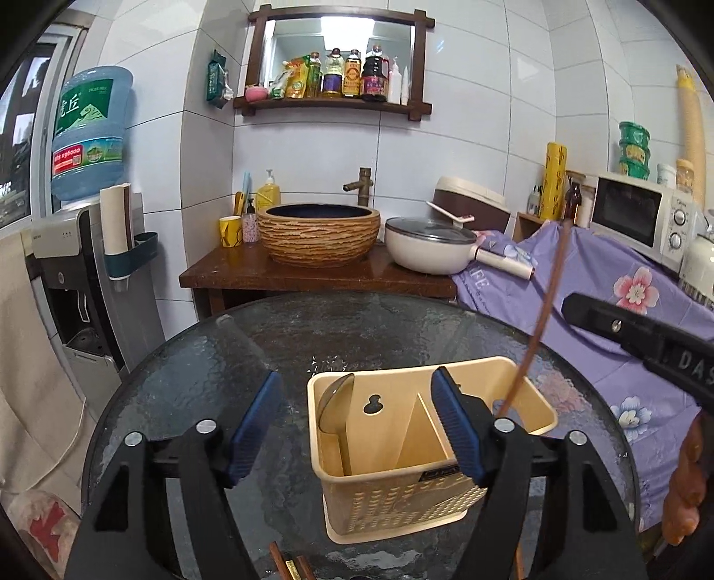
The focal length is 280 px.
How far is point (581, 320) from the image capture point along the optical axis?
0.363 feet

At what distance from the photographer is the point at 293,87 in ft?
2.497

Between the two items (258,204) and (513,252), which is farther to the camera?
(258,204)

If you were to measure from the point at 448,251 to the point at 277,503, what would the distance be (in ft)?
2.216

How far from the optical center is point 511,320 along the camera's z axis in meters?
0.671

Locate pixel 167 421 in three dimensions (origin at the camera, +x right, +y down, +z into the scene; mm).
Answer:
(-239, 153, 260)

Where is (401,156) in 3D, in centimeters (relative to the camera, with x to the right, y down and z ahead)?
(18.2, -57.8, 98.4)

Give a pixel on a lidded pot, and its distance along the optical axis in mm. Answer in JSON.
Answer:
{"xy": [431, 246], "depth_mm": 693}

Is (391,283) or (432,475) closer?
(432,475)

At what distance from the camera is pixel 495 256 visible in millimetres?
688

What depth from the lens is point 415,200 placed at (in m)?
1.069

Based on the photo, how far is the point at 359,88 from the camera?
0.781 m

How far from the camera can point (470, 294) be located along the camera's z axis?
0.725 meters

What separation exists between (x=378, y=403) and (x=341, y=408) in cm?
2.6

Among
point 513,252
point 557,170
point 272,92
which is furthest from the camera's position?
point 557,170

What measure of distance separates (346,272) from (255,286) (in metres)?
0.249

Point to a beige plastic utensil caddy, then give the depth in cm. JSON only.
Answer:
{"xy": [415, 500], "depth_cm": 12.8}

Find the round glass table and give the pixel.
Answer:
(277, 348)

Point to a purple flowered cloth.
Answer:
(592, 279)

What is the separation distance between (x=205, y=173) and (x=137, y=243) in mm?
351

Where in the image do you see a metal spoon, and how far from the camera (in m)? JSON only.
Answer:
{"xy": [336, 408], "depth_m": 0.160}

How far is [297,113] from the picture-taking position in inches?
34.80

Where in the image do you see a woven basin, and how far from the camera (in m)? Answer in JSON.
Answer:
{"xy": [319, 234], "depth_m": 0.683}
